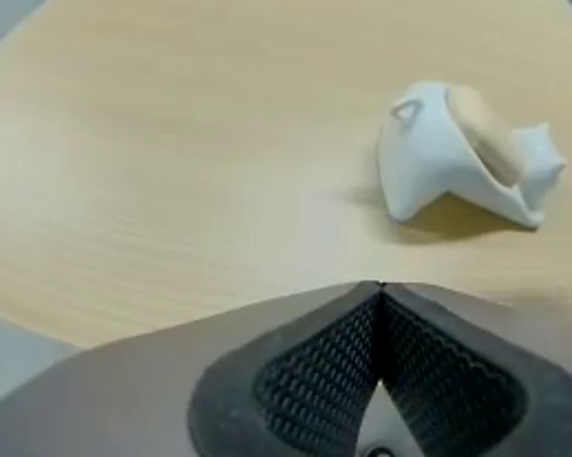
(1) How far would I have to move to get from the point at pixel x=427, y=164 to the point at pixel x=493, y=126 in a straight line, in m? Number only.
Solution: 0.051
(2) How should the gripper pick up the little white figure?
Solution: Gently, by its sides, keeping it level
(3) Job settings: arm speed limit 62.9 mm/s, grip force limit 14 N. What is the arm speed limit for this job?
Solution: 62.9 mm/s
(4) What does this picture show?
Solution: It shows a robot gripper's view of a small white animal-like object holding a tan piece on a light wooden surface.
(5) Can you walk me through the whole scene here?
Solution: A small white object with a curled loop at one end and points at the other sits on a light wood-grain surface, with a rounded tan piece resting in it. Dark gripper fingers with textured inner pads come in from the bottom edge. Greyish areas show past the edge of the surface at the corners.
